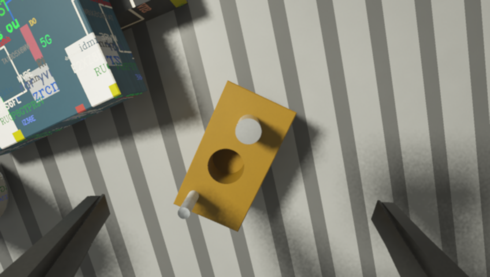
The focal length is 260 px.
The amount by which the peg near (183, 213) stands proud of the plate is 2.0 cm.
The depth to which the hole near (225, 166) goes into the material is 1.8 cm.
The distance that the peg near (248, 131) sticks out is 2.1 cm.
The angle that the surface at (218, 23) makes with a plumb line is 90 deg.
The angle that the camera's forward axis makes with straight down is 10 deg.
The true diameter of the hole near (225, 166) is 1.8 cm.
